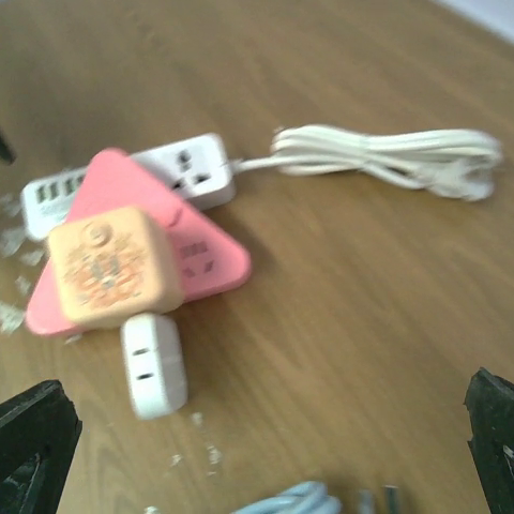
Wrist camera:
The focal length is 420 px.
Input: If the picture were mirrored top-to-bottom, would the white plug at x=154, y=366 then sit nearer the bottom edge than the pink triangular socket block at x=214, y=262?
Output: No
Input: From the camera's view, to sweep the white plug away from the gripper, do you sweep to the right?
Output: No
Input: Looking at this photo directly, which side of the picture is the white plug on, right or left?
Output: Left
